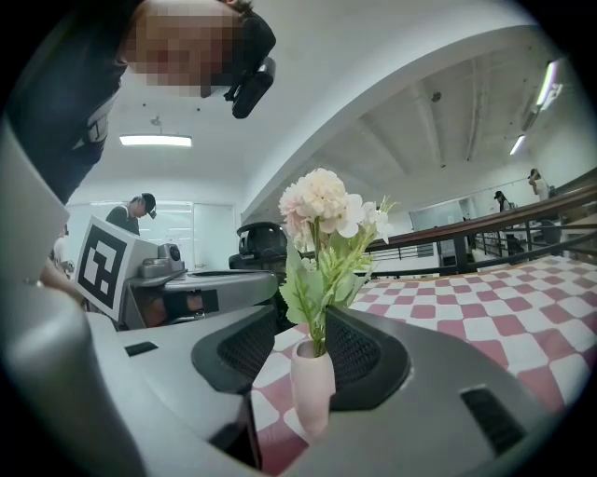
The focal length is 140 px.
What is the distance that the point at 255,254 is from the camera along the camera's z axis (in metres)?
0.649

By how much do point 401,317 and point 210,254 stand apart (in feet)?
10.600

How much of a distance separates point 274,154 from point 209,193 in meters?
1.933

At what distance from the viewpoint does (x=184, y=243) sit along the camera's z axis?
93.47 inches

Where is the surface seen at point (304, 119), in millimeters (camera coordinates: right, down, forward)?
(57, -1351, 1343)

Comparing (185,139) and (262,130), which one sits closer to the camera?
(185,139)

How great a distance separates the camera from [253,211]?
314.2cm

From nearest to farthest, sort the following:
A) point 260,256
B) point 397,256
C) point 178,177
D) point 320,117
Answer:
point 260,256 → point 320,117 → point 178,177 → point 397,256

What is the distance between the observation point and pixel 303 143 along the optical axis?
4.424 ft

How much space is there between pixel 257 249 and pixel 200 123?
306.9cm

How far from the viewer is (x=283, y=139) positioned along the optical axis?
171.3 cm

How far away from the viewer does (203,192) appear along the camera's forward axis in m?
2.745

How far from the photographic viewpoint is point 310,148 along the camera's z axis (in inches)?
56.03

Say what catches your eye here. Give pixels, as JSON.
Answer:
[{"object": "flowers", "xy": [322, 210]}, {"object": "vase", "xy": [312, 383]}]

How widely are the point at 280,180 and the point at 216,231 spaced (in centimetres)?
189.7

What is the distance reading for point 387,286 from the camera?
59.8 cm

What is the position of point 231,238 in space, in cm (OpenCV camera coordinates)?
(-155.3, 2.3, 304.5)

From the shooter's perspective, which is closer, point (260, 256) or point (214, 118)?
point (260, 256)
